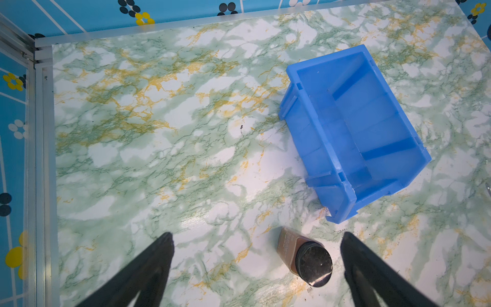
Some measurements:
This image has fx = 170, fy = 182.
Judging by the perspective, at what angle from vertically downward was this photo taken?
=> 13°
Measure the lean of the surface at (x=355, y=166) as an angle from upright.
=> 89°
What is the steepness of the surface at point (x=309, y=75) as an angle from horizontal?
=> 87°
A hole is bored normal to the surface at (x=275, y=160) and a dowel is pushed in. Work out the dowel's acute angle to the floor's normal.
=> 0°
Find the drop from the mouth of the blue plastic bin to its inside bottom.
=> 0.109 m
